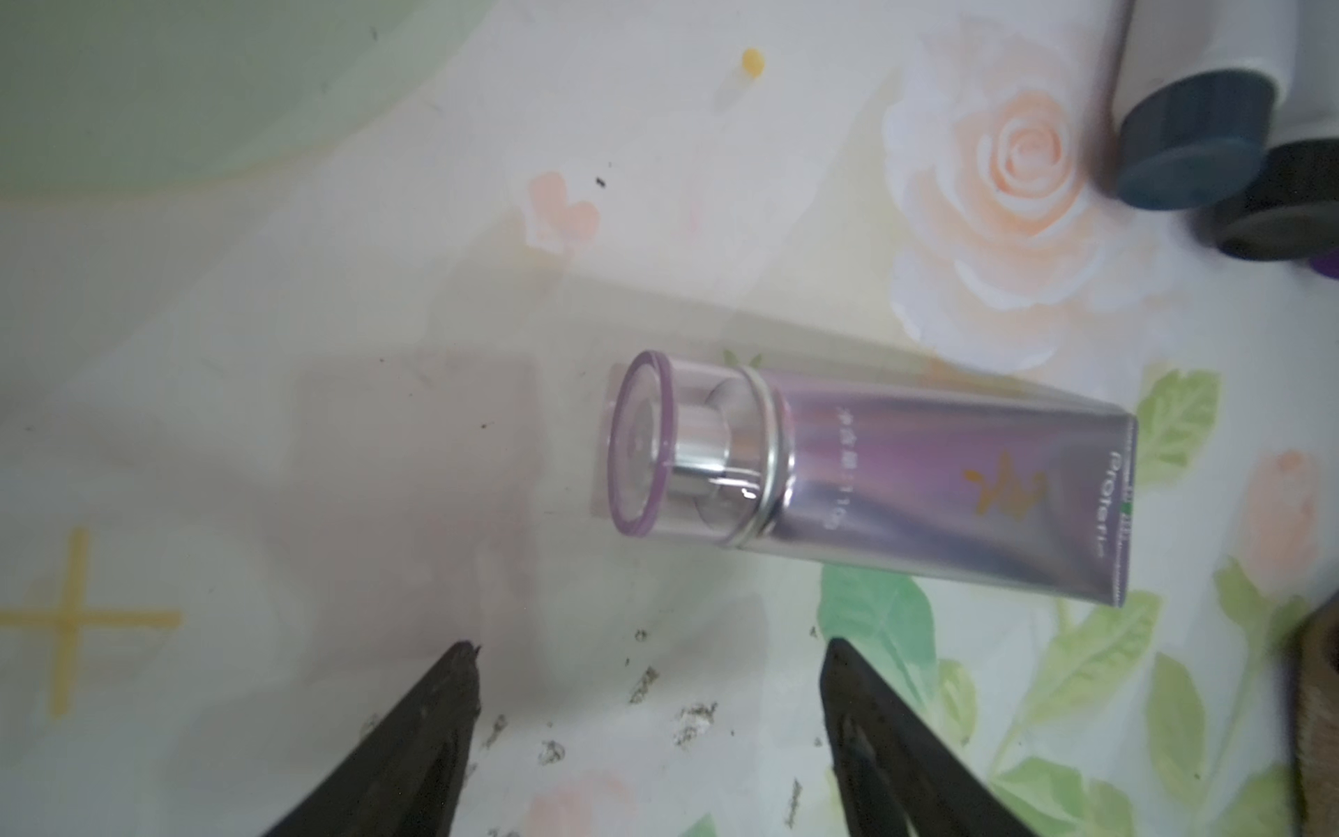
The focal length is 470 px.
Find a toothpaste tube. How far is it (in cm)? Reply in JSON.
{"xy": [905, 471], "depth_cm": 9.7}
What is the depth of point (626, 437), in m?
0.10
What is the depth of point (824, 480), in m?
0.09
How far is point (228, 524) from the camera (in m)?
0.09
